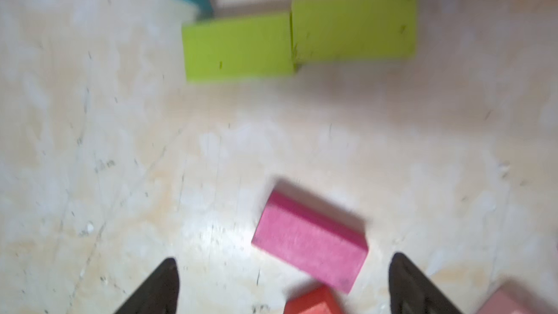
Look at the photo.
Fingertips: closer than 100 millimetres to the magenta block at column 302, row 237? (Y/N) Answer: Y
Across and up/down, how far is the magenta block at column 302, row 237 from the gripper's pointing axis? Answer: right by 12 millimetres, down by 40 millimetres
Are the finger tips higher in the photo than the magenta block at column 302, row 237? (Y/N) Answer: N
